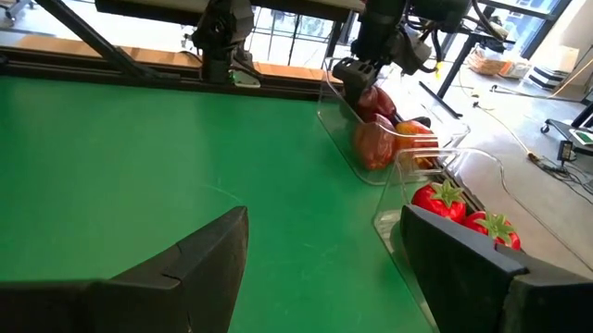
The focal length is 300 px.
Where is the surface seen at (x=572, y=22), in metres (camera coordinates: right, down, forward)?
(3.887, -2.078, 4.291)

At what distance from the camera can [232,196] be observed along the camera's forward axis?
392 mm

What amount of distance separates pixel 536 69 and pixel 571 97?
2.250ft

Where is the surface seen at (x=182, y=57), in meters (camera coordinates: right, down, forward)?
(-0.257, -0.238, 0.650)

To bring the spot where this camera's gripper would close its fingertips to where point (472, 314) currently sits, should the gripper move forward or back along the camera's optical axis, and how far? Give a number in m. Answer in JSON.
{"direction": "back", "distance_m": 0.040}

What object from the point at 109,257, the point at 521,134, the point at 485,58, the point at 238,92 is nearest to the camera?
the point at 109,257

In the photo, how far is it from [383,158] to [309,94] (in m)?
0.257

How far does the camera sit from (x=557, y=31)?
14.444 ft

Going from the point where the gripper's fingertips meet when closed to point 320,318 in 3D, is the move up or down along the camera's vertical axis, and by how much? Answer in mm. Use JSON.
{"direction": "down", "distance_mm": 131}

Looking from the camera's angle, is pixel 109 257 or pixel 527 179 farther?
pixel 527 179

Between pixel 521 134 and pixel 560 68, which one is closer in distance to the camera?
pixel 521 134

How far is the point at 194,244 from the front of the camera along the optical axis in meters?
0.073

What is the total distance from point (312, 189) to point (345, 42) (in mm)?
739

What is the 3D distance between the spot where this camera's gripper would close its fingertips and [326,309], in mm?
232

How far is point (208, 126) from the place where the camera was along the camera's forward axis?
1.647ft

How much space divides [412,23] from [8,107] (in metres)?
0.595

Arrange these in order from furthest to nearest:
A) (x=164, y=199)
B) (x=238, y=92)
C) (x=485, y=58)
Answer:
(x=485, y=58) > (x=238, y=92) > (x=164, y=199)

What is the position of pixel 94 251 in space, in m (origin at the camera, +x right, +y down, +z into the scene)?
(-0.205, 0.083, 0.295)

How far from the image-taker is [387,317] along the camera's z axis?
312 mm

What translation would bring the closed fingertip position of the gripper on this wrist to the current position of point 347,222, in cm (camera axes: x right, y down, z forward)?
(5.2, 5.6, 29.4)

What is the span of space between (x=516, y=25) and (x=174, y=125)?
563.6cm

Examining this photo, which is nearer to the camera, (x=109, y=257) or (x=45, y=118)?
(x=109, y=257)

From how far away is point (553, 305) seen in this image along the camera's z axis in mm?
50

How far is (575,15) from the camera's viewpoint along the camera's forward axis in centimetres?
425.0

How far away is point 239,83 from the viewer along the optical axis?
606mm

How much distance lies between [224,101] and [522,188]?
2518 millimetres

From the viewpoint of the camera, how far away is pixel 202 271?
65 mm
